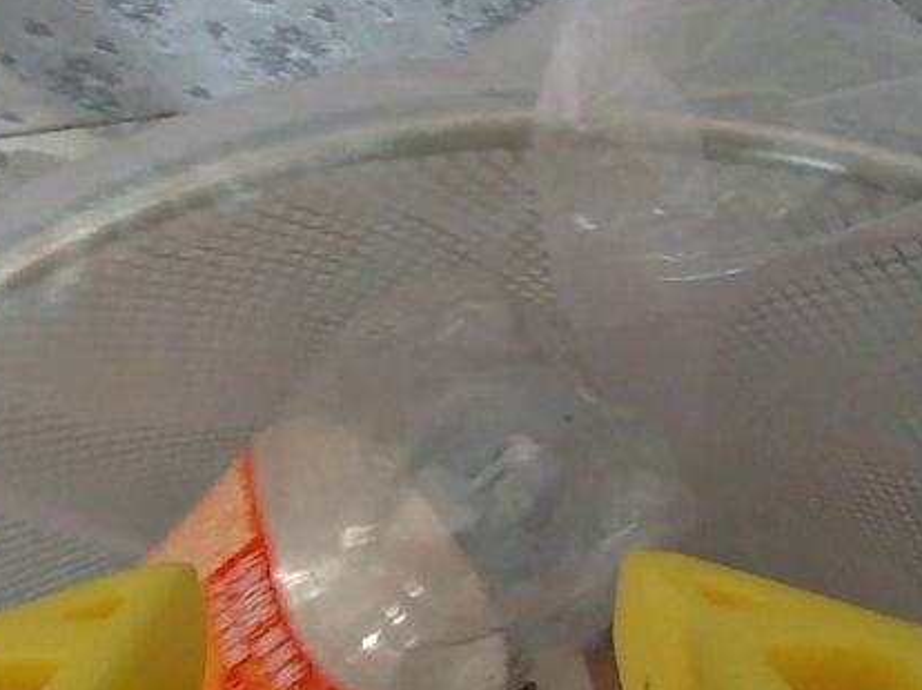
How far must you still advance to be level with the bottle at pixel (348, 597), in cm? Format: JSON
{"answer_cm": 2.1}

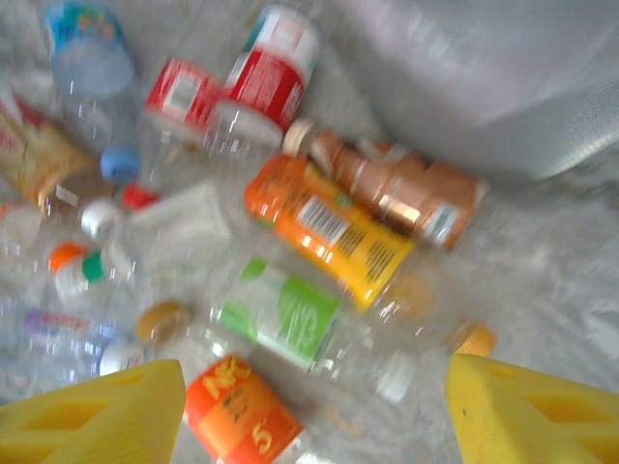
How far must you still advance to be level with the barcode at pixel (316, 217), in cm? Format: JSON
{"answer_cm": 17.5}

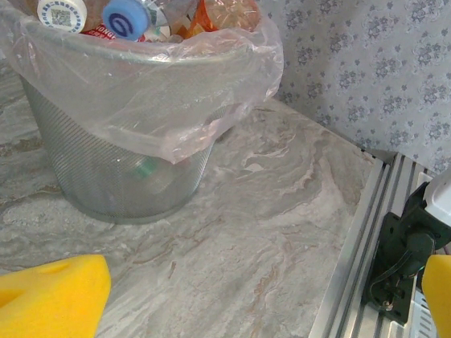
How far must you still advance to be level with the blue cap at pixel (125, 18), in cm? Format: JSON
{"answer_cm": 19.7}

